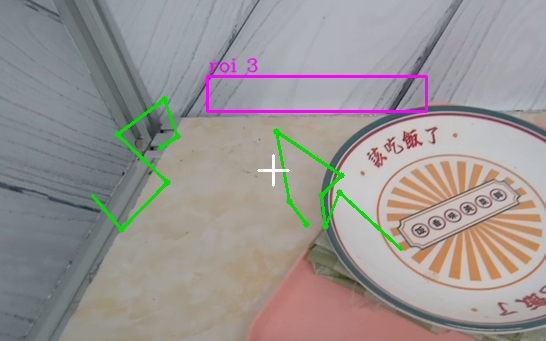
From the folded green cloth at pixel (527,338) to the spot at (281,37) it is 326 mm.
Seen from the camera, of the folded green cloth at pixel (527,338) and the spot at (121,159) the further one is the spot at (121,159).
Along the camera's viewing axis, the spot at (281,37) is 412 mm out.
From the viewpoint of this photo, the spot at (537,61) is 363 mm away.
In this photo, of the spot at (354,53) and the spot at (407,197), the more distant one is the spot at (354,53).
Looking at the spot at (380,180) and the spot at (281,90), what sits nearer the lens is the spot at (380,180).
